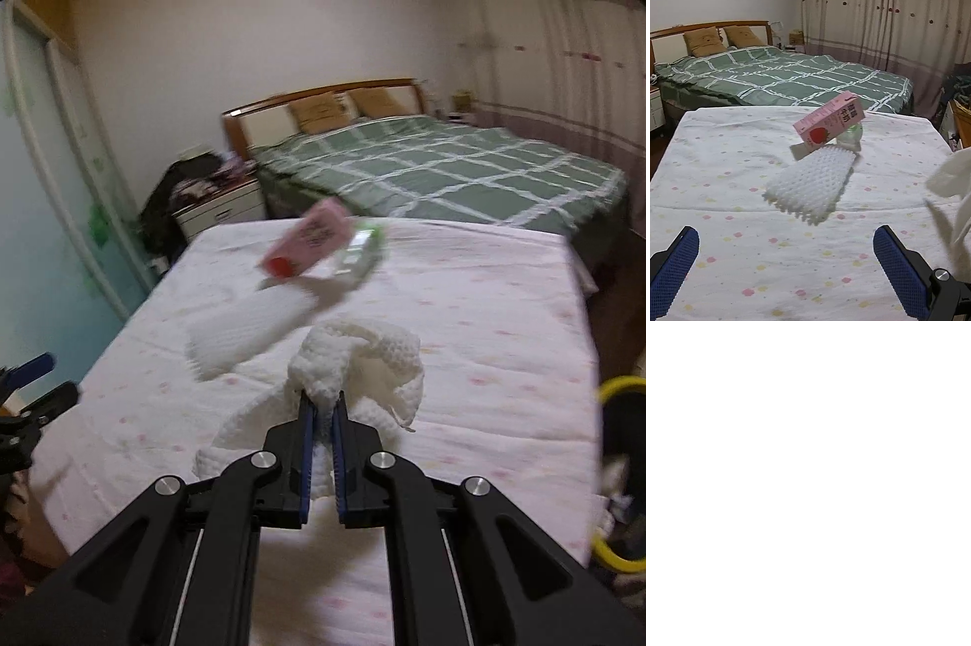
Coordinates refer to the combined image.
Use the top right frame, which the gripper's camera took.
What's the pink carton @ (829, 122)'s width?
[A] 40 mm
[B] 127 mm
[C] 59 mm
[D] 87 mm
Answer: C
Tell me the distance from the viewpoint to the cloth @ (821, 290).
[A] 20 mm
[B] 89 mm
[C] 187 mm
[D] 43 mm
Answer: C
